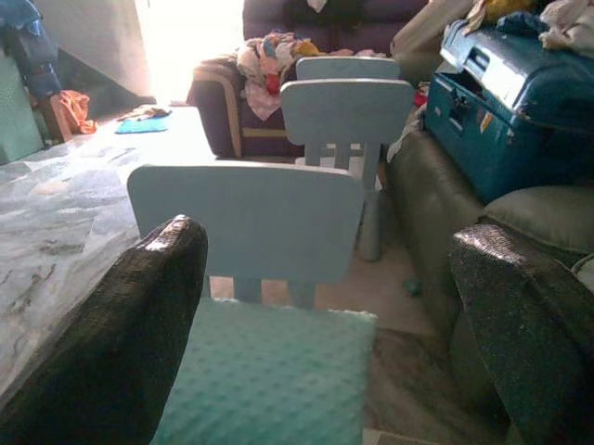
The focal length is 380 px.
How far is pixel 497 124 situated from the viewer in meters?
0.764

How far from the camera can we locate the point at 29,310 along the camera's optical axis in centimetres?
119.3

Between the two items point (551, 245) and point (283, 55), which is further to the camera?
point (283, 55)

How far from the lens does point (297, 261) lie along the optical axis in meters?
0.618

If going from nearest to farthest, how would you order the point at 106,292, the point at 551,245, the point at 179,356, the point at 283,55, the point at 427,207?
the point at 106,292 < the point at 179,356 < the point at 551,245 < the point at 427,207 < the point at 283,55

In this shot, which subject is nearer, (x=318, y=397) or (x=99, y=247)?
(x=318, y=397)

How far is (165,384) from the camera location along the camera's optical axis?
3.00 inches

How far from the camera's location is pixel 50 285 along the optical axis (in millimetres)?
1292

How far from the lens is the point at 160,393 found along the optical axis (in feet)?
0.241

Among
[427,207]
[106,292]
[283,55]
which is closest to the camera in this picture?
[106,292]

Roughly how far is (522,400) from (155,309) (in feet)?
0.239

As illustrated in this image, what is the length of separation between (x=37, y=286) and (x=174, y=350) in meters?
1.500

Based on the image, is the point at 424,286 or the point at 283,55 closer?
the point at 424,286

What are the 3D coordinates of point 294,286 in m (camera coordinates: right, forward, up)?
(-0.003, 0.635, -0.126)

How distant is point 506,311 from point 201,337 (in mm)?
508

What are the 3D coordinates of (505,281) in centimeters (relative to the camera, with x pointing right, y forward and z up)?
(4.2, 7.5, -1.4)

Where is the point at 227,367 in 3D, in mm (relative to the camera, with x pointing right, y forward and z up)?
(-87, 477, -200)

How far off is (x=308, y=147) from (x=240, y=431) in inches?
33.62

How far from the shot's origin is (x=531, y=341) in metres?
0.069

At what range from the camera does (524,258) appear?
7.5 centimetres

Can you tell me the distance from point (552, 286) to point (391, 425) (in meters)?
0.949

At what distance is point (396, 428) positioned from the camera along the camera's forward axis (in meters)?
0.857

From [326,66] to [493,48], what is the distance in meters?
0.618
